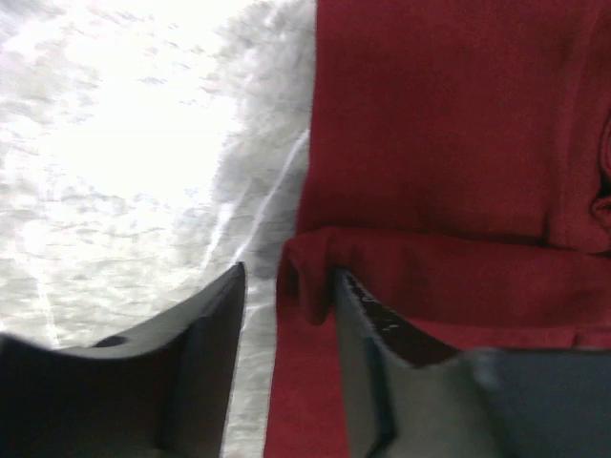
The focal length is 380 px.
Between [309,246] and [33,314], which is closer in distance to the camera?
[309,246]

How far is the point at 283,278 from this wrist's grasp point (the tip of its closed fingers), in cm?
0.8

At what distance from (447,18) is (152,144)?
0.11 meters

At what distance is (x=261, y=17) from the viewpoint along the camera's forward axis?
12.4 centimetres

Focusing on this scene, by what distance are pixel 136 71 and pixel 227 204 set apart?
2.29 inches

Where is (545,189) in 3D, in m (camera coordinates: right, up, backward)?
(0.098, 0.017, -0.151)

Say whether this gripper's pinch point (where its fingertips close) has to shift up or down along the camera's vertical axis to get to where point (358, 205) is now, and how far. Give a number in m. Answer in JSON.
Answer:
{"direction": "up", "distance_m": 0.028}

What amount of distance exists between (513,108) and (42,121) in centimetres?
17.4

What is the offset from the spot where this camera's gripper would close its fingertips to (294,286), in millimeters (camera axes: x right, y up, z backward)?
(2, -6, -11)

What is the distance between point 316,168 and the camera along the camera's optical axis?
0.14 metres

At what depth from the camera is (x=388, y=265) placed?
0.514ft

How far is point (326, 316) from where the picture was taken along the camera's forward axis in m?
0.16

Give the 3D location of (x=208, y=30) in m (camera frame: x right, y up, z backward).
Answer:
(-0.032, 0.068, -0.125)

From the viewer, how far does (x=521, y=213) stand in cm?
15.5

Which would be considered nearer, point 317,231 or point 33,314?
point 317,231

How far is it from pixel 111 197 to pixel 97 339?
7.9 cm

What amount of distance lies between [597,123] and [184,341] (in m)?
0.16

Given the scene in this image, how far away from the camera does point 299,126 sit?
0.465ft

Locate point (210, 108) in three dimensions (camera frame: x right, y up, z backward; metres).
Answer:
(-0.034, 0.045, -0.137)

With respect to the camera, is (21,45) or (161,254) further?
(161,254)

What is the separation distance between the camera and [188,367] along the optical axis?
7.4 centimetres

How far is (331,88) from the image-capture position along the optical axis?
0.430 ft

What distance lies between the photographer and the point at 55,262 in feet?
0.53

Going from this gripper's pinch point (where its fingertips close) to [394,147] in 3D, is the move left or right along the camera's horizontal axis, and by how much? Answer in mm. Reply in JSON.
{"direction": "right", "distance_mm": 40}

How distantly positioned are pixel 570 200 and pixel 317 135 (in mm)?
105
